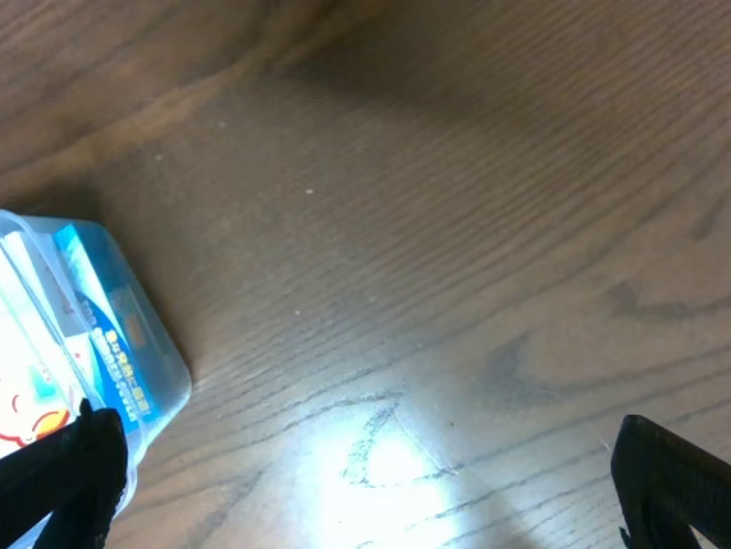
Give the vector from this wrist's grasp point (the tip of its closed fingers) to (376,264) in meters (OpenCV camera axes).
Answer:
(0.006, -0.040, 0.162)

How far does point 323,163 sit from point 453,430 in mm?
157

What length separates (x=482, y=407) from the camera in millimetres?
264

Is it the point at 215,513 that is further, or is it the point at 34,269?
the point at 215,513

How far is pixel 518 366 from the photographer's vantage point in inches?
10.28

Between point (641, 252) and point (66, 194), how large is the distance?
0.301 metres

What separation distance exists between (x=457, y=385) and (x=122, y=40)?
0.248 m

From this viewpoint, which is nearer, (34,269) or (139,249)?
(34,269)

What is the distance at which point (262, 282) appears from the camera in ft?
0.854

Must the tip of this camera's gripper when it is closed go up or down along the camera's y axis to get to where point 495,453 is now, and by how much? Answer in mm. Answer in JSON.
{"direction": "down", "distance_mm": 62}

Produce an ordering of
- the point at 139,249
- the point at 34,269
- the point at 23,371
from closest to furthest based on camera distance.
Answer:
1. the point at 34,269
2. the point at 23,371
3. the point at 139,249

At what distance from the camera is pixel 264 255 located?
0.849 feet

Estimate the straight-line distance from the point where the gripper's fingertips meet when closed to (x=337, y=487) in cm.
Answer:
19.6

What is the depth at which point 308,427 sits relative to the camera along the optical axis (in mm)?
269

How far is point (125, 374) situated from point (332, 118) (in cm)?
15.9

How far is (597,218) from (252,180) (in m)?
0.178

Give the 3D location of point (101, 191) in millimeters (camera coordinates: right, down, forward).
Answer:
(-138, -43, 257)

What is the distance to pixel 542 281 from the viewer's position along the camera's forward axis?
256 millimetres

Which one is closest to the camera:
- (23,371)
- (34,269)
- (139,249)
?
(34,269)

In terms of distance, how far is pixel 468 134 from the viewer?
249mm

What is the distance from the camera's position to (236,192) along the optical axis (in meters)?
0.256

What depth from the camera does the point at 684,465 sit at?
0.246ft

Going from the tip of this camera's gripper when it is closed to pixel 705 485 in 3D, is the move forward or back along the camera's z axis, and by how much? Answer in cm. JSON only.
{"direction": "back", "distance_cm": 2.4}

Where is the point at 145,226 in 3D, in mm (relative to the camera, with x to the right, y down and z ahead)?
(-115, -25, 259)

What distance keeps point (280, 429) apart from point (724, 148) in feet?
0.890

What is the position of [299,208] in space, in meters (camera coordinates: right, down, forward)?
(-0.034, -0.034, 0.255)
